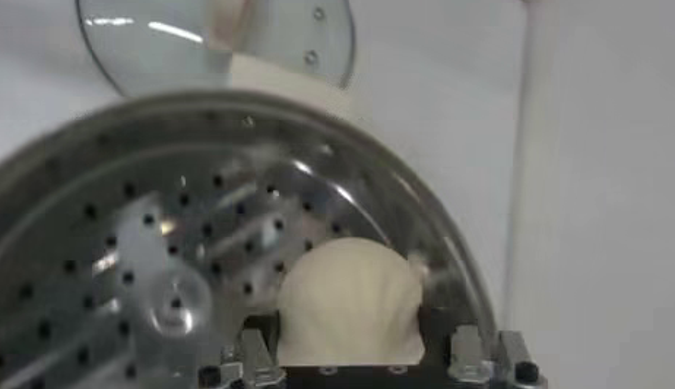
Q1. The point at [399, 167] to the bun at [351, 307], how far? Tell me briefly.
A1. Close to 92 mm.

Q2. Is the point at [399, 167] less than 500 mm out from the lens?
A2. Yes

Q3. Which is farther out, the point at [519, 174] or the bun at [351, 307]? Tell me briefly.
A3. The point at [519, 174] is further.

